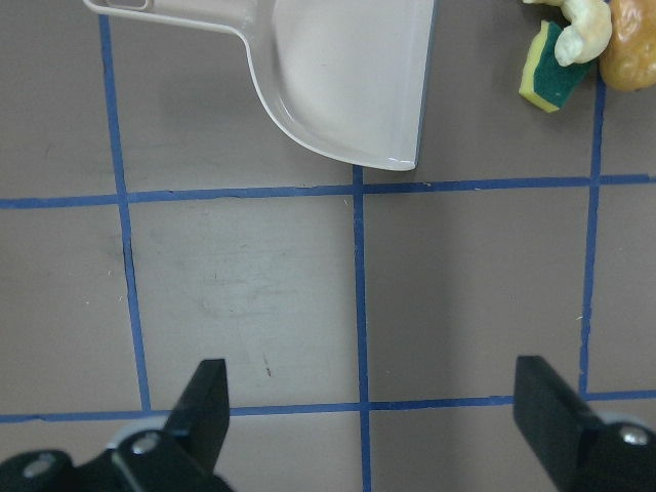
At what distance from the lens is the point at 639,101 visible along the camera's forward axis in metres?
0.472

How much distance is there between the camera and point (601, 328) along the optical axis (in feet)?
1.675

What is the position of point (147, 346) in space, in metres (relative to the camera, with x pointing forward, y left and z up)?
(0.512, 0.202, -0.109)

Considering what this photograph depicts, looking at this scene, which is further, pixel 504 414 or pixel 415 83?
pixel 504 414

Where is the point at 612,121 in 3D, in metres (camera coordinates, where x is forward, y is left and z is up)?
(0.475, -0.274, 0.123)

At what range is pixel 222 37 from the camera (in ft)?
1.501

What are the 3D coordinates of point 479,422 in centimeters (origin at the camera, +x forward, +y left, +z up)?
(53.0, -15.8, -19.7)

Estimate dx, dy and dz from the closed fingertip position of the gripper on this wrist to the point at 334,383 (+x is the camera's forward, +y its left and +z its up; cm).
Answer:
(36.1, 1.3, -11.2)

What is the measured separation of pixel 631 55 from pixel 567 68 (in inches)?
2.04

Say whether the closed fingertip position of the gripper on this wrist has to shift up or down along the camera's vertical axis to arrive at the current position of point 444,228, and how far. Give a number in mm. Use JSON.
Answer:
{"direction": "up", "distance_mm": 56}

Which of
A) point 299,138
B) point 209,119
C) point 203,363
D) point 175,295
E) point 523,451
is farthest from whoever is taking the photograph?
point 523,451

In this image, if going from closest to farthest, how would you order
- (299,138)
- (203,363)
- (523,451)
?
1. (203,363)
2. (299,138)
3. (523,451)

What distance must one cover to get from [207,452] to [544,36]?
0.460 m

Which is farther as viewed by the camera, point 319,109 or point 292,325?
point 292,325

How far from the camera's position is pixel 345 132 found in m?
0.469

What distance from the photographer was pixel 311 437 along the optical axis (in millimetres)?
532

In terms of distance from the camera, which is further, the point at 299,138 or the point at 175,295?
the point at 175,295

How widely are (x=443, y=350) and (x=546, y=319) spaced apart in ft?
0.374

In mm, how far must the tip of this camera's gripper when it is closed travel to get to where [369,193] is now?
338

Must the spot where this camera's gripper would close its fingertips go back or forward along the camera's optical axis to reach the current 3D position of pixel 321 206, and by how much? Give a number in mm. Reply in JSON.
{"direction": "forward", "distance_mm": 327}

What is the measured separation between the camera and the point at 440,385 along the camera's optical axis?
0.521 meters

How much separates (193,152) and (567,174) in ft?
1.232

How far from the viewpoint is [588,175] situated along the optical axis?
483 mm

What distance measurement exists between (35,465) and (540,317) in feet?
1.642

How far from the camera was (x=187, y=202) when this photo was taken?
48.5cm

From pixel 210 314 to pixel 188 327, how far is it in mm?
29

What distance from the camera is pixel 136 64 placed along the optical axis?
46.1 cm
